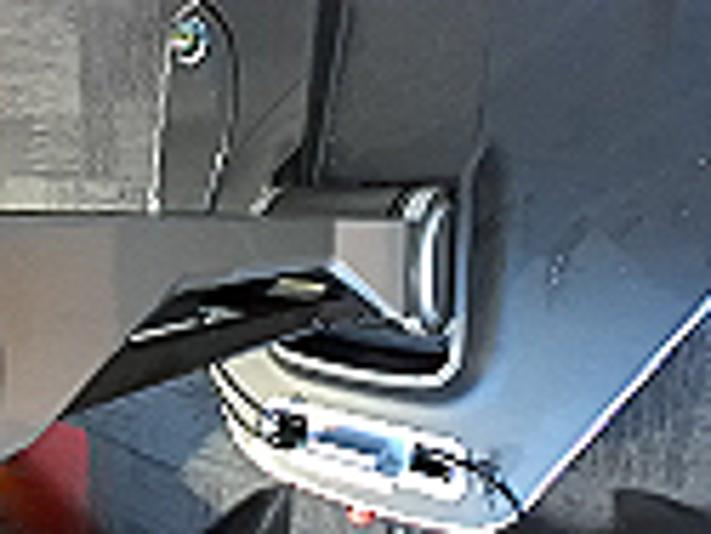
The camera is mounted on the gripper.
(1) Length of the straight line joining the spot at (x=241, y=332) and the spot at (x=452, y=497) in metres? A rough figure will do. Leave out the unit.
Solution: 0.28
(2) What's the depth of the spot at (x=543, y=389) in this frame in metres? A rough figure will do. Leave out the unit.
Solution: 0.40
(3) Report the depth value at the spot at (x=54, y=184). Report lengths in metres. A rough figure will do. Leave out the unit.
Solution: 1.22
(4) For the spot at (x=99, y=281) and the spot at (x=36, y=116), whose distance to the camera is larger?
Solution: spot at (x=36, y=116)
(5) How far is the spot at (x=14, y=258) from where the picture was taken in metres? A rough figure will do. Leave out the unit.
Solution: 0.16
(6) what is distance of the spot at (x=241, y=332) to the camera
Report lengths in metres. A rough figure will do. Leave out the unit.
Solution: 0.28
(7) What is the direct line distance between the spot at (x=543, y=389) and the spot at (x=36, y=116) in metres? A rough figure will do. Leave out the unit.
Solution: 1.32
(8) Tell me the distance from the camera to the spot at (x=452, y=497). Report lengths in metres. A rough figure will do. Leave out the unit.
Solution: 0.45
